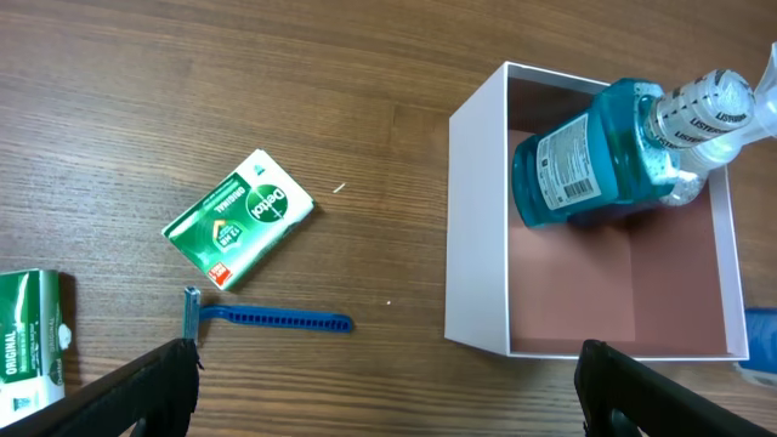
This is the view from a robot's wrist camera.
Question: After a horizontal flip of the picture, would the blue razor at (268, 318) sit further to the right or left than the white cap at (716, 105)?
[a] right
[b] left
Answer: a

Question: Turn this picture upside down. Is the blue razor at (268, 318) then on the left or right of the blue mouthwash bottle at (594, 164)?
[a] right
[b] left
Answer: a

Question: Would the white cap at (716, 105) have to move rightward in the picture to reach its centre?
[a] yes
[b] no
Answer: b

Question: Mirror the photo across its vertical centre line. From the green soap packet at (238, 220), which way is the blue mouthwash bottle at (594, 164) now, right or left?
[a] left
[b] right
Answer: a

